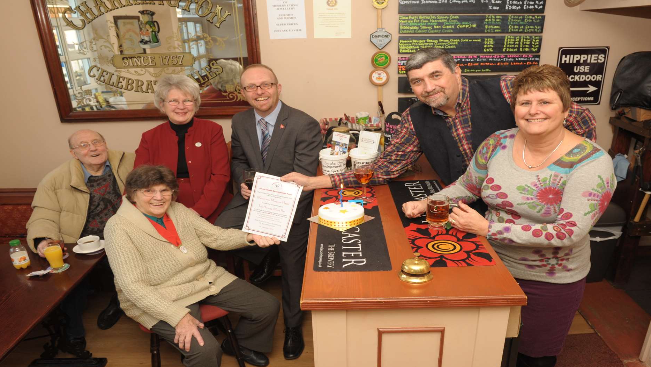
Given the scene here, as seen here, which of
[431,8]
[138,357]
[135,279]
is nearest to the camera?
[135,279]

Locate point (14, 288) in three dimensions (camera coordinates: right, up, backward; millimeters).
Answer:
(-1552, -522, -2070)

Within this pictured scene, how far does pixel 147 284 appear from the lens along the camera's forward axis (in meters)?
2.07

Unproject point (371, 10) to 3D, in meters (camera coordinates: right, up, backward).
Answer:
(0.34, 1.29, -3.12)

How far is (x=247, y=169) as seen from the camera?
288cm

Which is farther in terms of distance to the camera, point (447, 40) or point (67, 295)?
point (447, 40)

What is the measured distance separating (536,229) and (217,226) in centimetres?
168

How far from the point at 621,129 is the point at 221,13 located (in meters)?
3.22

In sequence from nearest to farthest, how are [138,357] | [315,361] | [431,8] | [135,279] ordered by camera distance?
1. [315,361]
2. [135,279]
3. [138,357]
4. [431,8]

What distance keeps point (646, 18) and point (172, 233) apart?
3666mm

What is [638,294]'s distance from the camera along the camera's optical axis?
9.91ft

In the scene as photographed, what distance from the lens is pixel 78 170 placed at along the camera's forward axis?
275 cm

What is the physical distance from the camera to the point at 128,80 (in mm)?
3319

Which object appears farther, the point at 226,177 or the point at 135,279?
the point at 226,177

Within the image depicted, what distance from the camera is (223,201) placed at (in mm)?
3040

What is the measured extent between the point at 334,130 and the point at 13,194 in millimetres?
2672

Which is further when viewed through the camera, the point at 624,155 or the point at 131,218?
the point at 624,155

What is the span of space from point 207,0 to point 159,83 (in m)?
0.78

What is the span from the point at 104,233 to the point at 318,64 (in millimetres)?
1984

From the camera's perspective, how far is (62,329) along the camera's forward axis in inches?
101

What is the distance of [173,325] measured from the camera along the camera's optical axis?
2009 mm

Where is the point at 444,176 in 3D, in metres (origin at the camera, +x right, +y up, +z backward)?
(0.67, 0.04, -2.37)

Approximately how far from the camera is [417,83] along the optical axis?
7.03 ft
